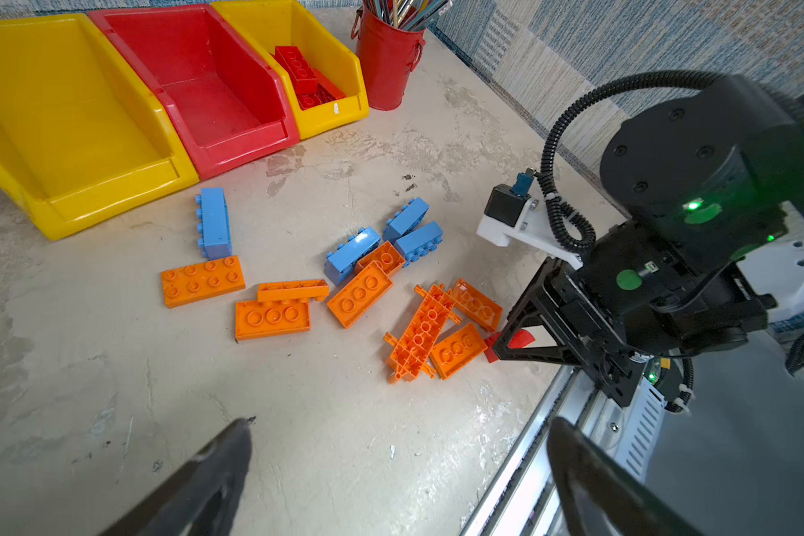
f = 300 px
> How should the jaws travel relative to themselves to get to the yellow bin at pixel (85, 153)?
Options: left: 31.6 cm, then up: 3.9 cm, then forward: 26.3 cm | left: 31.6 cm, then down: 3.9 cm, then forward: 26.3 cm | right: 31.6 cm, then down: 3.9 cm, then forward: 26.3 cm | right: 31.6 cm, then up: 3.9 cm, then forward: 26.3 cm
left: 31.6 cm, then up: 3.9 cm, then forward: 26.3 cm
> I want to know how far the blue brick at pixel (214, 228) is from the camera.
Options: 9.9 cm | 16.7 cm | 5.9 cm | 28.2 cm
28.2 cm
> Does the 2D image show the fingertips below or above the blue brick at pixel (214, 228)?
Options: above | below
below
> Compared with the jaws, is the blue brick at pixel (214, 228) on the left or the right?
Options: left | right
left
